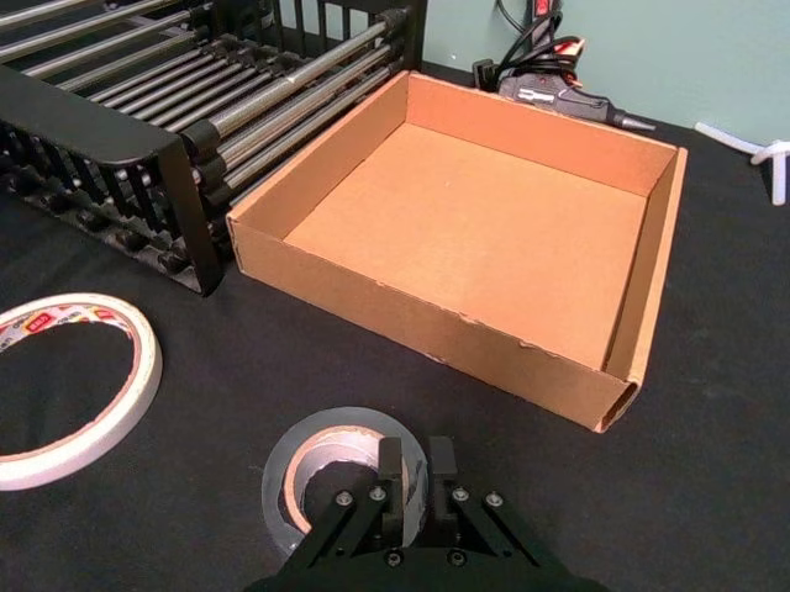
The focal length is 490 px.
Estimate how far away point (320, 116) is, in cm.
29.3
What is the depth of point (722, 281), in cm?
28.2
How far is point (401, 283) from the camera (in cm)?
26.8
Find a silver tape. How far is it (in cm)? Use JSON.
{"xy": [343, 434], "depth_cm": 18.8}
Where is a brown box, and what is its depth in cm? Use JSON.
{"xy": [489, 231], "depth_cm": 30.0}
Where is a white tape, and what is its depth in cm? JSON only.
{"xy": [37, 468], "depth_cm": 18.3}
